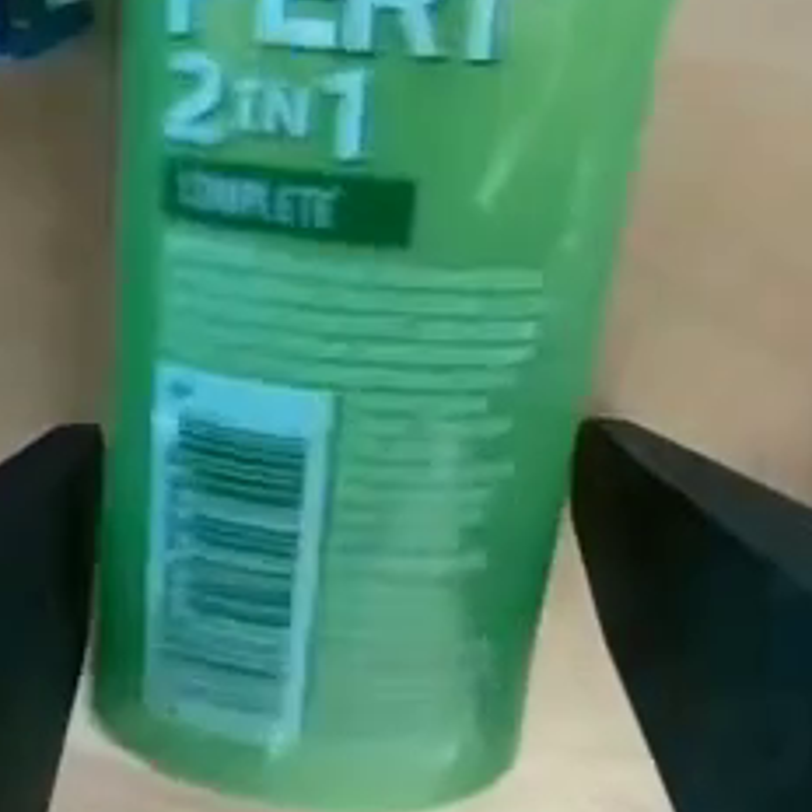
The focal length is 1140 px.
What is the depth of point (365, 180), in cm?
7.0
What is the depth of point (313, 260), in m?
0.072
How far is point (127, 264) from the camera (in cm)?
7.9
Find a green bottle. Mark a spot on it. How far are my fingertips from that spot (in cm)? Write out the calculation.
Where the fingertips would meet: pixel (368, 487), depth: about 10.9 cm
Green bottle: pixel (365, 194), depth: about 7.0 cm
Forward = object depth - fingertip depth = 7.0 - 10.9 = -3.9 cm
Right of the fingertips: about -0.4 cm
Down from the fingertips: about -2.5 cm
Straight-line distance = sqrt(forward^2 + right^2 + down^2) = sqrt((-3.9)^2 + (-0.4)^2 + (-2.5)^2) = 4.6 cm
